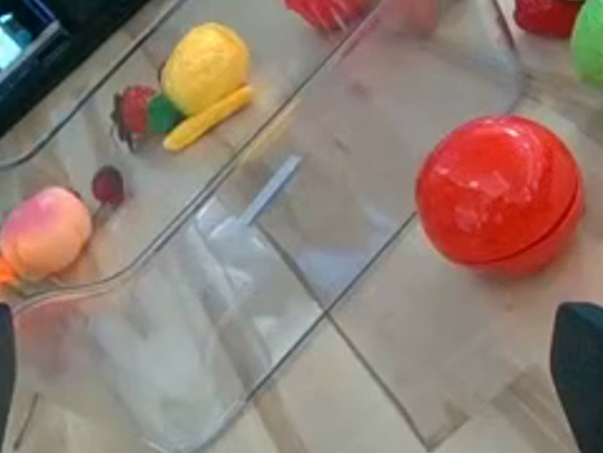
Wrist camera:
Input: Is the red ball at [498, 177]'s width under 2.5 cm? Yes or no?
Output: No.
